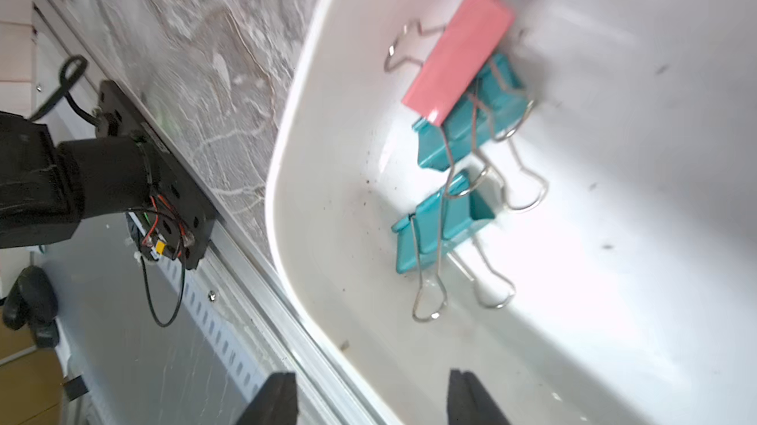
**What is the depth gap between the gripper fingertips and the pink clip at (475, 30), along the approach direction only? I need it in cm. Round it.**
9 centimeters.

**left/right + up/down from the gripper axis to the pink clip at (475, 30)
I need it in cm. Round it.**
Right: 4 centimeters and up: 7 centimeters.

